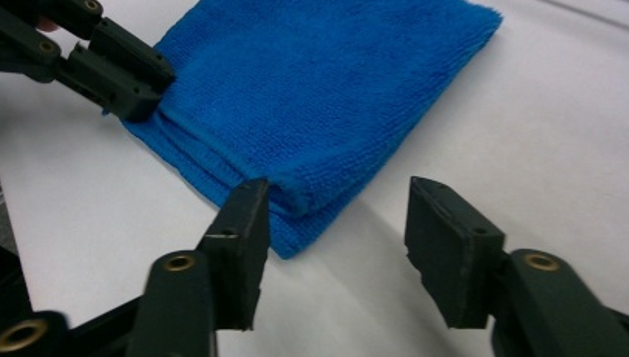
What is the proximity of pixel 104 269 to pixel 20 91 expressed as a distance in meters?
0.167

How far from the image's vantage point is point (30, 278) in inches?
5.77

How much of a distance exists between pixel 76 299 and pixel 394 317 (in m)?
0.129

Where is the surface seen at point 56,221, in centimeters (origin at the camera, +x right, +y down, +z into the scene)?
(-12.6, 2.1, 16.1)

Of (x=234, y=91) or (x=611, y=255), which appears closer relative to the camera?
(x=611, y=255)

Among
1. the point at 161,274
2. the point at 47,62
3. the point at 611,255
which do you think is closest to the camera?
the point at 161,274

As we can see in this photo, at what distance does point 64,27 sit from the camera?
167 mm

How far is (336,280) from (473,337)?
0.048 m

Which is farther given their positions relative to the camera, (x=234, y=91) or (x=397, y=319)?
(x=234, y=91)

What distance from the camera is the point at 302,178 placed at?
104 millimetres

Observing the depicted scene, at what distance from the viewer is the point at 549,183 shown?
0.424 ft

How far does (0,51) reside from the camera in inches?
5.33

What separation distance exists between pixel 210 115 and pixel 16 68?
0.263 ft

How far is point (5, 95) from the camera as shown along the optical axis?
225 mm

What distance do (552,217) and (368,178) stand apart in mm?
68

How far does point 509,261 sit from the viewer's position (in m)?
0.066

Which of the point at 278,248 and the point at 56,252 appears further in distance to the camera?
the point at 56,252

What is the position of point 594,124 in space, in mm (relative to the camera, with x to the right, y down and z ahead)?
(115, -22, 139)

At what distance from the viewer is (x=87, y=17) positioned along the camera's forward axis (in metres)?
0.166

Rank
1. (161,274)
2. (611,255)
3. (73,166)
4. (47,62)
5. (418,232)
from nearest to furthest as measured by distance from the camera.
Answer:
(161,274) < (418,232) < (611,255) < (47,62) < (73,166)

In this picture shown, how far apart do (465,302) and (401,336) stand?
48mm

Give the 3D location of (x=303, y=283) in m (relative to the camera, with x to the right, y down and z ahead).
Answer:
(-0.004, 0.039, 0.126)

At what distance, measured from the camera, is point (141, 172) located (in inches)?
6.60
